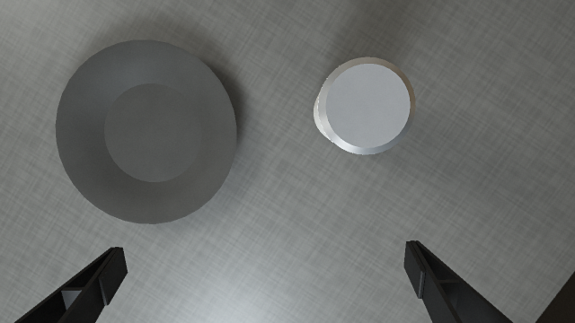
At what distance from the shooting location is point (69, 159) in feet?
1.133

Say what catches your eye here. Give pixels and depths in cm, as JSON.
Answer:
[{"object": "can", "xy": [365, 106], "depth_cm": 21.6}, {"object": "plate", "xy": [145, 132], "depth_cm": 35.5}]

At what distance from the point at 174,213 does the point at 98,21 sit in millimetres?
181

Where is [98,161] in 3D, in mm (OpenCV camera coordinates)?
(-166, 0, 354)

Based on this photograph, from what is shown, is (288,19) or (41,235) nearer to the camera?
(288,19)

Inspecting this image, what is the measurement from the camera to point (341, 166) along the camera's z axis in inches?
13.94

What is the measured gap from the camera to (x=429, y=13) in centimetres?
33.8

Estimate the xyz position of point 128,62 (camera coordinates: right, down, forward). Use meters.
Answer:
(-0.134, -0.084, 0.340)

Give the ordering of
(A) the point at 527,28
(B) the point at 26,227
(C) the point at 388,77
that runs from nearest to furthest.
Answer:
(C) the point at 388,77, (A) the point at 527,28, (B) the point at 26,227

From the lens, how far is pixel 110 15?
0.350 metres

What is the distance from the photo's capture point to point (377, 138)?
21.8 centimetres

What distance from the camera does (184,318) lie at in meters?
0.375

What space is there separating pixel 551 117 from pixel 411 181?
128mm

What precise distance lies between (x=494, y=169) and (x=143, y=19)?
33.0 centimetres

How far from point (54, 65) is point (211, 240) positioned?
209mm

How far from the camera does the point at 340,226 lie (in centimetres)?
36.0

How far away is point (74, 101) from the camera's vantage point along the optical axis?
1.123ft
